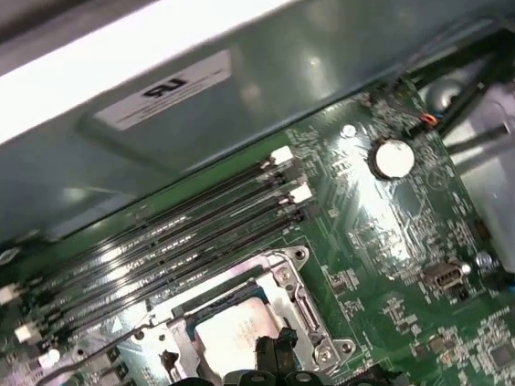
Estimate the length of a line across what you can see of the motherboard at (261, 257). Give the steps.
Real size ≈ 25.2 cm
Edges: (27, 257), (498, 257)
Apparent size = 498 − 27 = 471 px
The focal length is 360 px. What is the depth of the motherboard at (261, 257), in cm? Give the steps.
Depth = focal length × real size ÷ apparent size = 360 × 25.2 ÷ 471 = 19.3 cm
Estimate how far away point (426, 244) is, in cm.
19.5
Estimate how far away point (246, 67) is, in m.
0.089
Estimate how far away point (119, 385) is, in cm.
18.4
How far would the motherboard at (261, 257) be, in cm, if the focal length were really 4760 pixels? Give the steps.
Depth = focal length × real size ÷ apparent size = 4760 × 25.2 ÷ 471 = 254.7 cm
